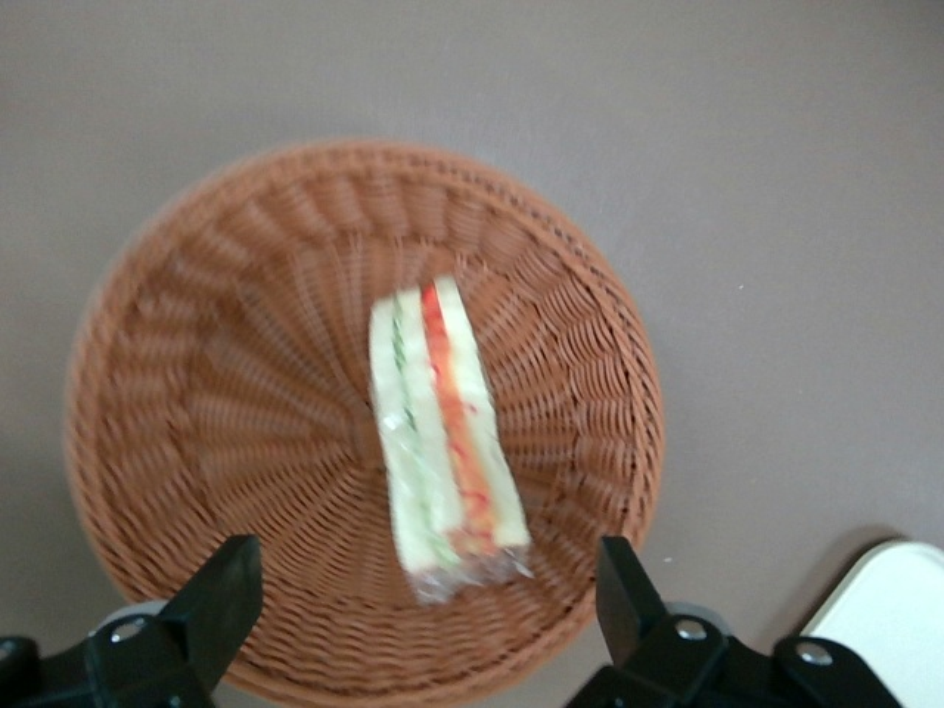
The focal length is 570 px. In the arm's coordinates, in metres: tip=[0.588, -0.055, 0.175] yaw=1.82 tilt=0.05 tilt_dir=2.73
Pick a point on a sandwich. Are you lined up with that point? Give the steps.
Sandwich: pixel (444, 435)
Going straight down, the gripper lands at: (439, 478)
Error right in the image ≈ 0.002 m
Error up in the image ≈ 0.012 m
Image right, in the arm's axes = (cos(yaw), sin(yaw)) = (cos(1.82), sin(1.82)) = (-0.247, 0.969)
Image up, in the arm's axes = (-sin(yaw), cos(yaw)) = (-0.969, -0.247)
Move = error right × image right + error up × image up = 0.002 × (-0.247, 0.969) + 0.012 × (-0.969, -0.247) = (-0.012, -0.001) m
Goal = tip + move = (0.588, -0.055) + (-0.012, -0.001) = (0.576, -0.056) m
Length of the move = √((-0.012)² + (-0.001)²) = 0.012 m
Lined up (within 0.02 m)? 0.012 < 0.02, so yes
